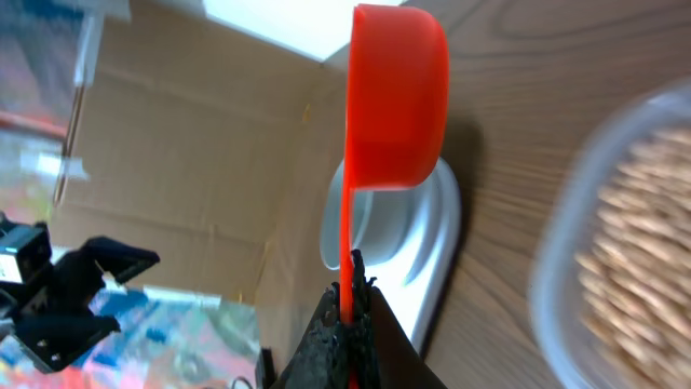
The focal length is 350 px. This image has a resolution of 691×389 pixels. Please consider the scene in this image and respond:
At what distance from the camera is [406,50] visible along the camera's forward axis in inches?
4.02

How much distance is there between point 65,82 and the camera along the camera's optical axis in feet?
3.01

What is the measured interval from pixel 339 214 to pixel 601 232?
0.888 feet

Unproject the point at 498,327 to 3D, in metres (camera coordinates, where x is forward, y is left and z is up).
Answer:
(0.242, -0.108, -0.094)

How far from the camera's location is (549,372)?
20.2 centimetres

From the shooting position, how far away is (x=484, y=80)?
12.76 inches

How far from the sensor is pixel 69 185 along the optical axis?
964 mm

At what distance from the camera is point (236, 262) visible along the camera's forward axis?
44.30 inches

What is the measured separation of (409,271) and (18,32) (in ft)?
3.76

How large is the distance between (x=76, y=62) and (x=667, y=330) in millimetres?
1200

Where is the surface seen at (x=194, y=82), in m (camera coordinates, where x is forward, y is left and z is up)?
(0.994, 0.420, 0.313)

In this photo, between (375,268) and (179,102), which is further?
(179,102)

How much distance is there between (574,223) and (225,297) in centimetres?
115.4

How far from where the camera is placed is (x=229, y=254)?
1.11 metres

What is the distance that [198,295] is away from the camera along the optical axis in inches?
43.73

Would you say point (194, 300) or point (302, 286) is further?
point (194, 300)

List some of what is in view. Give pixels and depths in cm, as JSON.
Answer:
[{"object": "scoop", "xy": [396, 97], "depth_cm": 10.1}]

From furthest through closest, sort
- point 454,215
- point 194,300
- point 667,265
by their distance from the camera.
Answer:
point 194,300 → point 454,215 → point 667,265
